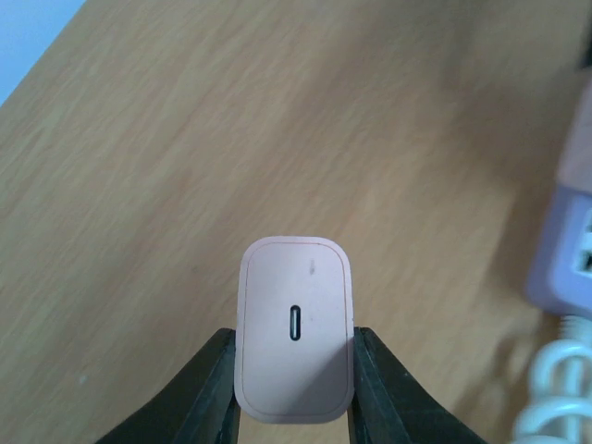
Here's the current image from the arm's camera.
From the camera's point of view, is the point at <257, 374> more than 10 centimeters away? no
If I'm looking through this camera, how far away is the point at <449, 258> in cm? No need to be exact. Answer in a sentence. It's roughly 20 centimeters from the lens.
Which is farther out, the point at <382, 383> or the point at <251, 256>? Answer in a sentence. The point at <251, 256> lies farther out.
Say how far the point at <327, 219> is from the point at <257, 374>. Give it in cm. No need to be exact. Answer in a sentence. The distance is about 15 centimeters.
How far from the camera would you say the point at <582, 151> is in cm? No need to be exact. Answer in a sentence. It's about 15 centimeters away.
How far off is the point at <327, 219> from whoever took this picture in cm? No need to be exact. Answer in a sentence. I'd say 23 centimeters.
